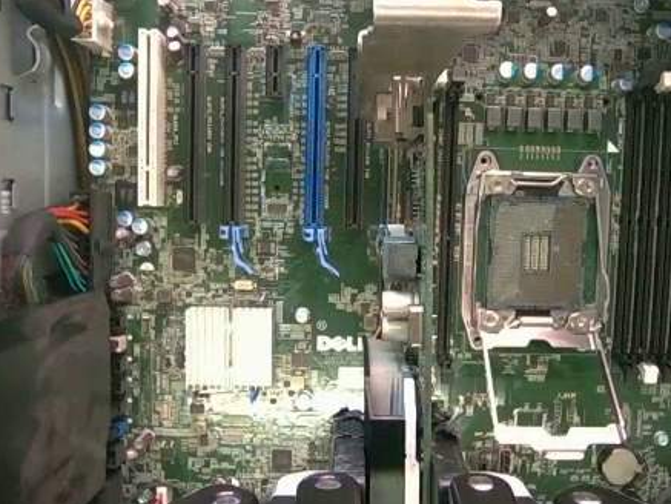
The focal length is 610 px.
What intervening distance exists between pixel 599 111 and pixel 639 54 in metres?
0.037

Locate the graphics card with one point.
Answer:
[389, 489]

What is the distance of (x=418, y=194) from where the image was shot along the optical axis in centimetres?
30.7

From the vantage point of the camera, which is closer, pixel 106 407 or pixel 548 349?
pixel 106 407

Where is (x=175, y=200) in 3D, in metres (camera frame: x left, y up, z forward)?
(0.081, 0.026, 0.312)

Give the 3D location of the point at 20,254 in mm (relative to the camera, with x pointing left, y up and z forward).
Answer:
(127, -1, 248)

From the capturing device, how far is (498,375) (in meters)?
0.317

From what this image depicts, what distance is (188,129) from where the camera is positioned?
30.9 cm

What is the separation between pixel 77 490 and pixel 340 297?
0.149 m

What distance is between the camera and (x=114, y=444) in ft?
1.034

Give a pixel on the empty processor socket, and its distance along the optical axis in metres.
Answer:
(535,252), 0.310 metres

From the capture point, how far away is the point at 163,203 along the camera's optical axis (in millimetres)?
307

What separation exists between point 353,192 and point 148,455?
0.176 meters

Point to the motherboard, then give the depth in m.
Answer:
(272, 180), 0.311 m

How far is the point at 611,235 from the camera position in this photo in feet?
1.016

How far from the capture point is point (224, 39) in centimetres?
30.7

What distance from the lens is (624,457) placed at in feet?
1.032

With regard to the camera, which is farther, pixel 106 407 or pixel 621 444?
pixel 621 444

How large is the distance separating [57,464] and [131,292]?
3.70 inches
